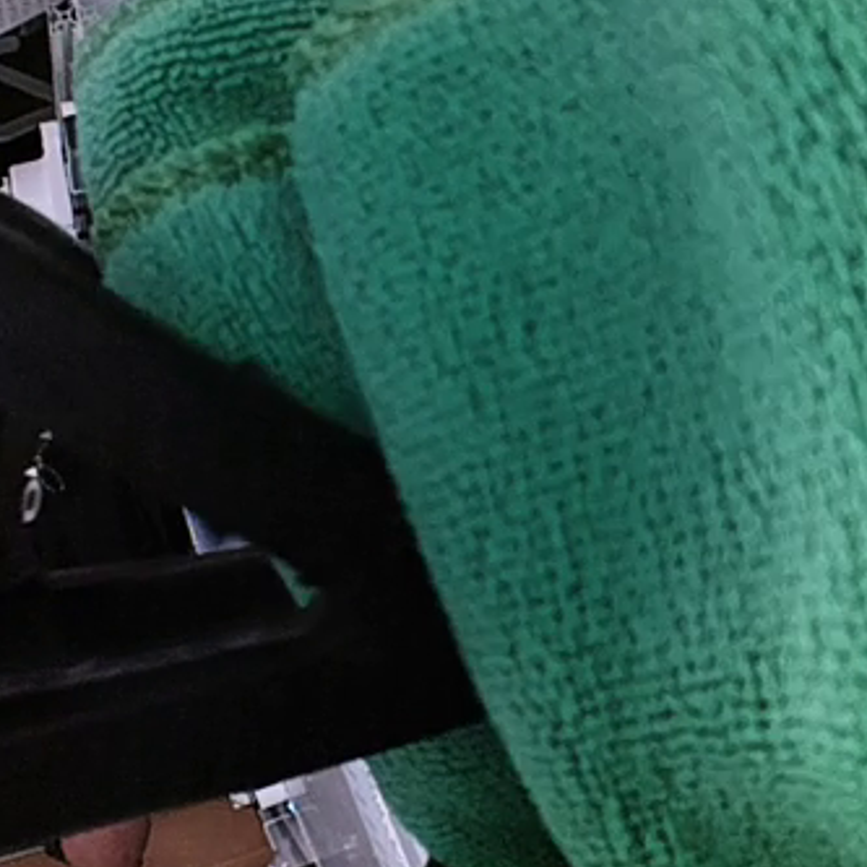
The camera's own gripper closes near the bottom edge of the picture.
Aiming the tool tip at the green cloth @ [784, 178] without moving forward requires 1 cm right and 8 cm up.
